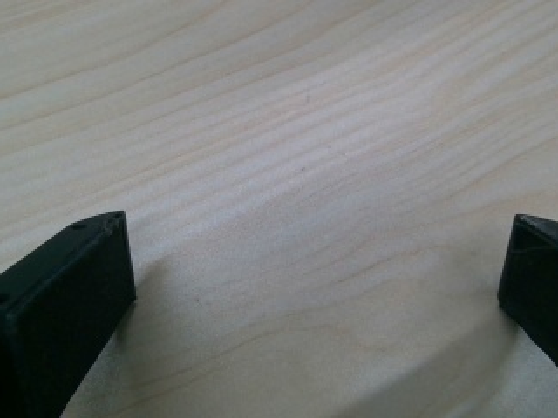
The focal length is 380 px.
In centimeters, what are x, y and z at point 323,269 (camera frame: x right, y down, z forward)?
(1.2, 1.6, 9.9)

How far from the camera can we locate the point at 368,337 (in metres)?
0.091

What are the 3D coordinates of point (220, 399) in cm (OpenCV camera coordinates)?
(-1.3, 4.3, 8.6)

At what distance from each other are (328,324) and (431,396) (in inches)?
1.09

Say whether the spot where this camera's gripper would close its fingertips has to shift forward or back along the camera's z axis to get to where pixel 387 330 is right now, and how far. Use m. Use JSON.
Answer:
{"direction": "back", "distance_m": 0.021}

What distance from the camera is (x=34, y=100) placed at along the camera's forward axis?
12.5 cm

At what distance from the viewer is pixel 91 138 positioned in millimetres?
118

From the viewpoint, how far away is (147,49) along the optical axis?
13.5 cm

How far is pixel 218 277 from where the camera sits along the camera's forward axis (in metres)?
0.098

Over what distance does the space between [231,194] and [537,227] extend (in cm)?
7.4

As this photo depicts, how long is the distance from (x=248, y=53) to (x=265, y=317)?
92mm

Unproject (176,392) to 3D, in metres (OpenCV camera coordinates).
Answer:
(-0.023, 0.042, 0.086)

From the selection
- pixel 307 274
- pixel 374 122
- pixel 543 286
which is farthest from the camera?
pixel 374 122

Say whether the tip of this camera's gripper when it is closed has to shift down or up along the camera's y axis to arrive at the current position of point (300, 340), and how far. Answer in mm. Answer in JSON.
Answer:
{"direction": "down", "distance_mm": 25}

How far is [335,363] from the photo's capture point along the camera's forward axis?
0.291ft

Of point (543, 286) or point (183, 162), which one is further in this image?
point (183, 162)

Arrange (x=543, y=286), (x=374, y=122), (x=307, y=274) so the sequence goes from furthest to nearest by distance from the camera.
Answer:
(x=374, y=122)
(x=307, y=274)
(x=543, y=286)

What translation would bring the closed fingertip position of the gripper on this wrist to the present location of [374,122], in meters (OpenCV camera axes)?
(0.019, -0.034, 0.007)

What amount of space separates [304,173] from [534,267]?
61mm

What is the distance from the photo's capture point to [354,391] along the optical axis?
8.6cm

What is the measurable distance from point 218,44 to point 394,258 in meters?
0.096

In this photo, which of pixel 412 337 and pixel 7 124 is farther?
pixel 7 124

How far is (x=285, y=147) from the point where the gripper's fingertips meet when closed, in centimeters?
2.7

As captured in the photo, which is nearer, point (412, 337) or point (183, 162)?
point (412, 337)

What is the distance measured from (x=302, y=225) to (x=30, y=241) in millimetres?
74

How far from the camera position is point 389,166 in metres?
0.112

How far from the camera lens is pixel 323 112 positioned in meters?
0.122
